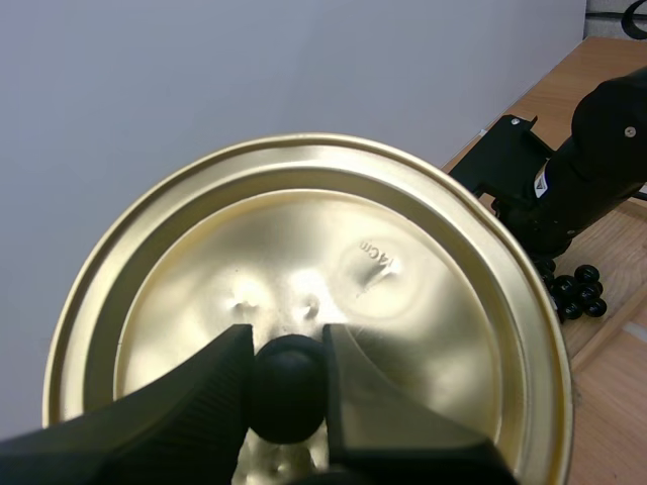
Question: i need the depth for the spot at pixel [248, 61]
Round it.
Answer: 35 cm

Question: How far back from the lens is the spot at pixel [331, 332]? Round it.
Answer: 12 cm

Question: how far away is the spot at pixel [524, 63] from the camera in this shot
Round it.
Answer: 59 cm

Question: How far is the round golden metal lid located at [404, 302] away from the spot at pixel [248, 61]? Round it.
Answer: 30 cm

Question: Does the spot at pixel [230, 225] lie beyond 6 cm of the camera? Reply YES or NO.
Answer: YES

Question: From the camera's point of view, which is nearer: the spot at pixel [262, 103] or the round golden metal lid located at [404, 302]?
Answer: the round golden metal lid located at [404, 302]

